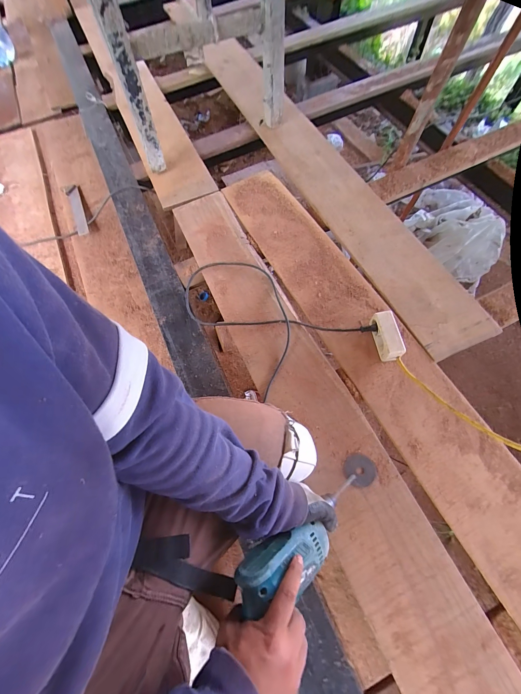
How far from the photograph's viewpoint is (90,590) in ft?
0.643

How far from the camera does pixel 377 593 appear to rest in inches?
19.06

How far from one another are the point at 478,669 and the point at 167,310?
3.006 ft

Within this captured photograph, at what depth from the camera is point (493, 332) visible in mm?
678

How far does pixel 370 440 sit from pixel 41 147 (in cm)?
189.3

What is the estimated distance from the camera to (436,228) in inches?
75.43

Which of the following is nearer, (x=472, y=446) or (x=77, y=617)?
(x=77, y=617)

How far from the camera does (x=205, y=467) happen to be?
314 millimetres

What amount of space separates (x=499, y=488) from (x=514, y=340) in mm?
1696

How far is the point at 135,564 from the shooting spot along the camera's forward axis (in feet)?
1.032

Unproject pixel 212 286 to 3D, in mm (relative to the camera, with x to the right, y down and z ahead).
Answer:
(-130, -164, 743)

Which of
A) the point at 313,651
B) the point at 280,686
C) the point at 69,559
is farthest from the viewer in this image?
the point at 313,651

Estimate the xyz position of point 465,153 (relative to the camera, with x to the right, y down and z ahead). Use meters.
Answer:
(0.763, -0.722, 1.018)

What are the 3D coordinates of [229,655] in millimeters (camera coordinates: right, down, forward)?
(-32, 314, 279)

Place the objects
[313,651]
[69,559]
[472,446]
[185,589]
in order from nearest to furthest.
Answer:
[69,559] → [185,589] → [313,651] → [472,446]

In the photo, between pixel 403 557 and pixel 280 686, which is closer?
pixel 280 686

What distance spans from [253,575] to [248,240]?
77.3 centimetres

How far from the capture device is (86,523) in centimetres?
18.4

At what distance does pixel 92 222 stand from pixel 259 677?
1243 millimetres

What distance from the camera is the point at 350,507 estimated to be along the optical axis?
20.89 inches

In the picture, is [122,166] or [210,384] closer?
[210,384]

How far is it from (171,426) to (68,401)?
5.38 inches

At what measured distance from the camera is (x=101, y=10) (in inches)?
26.00
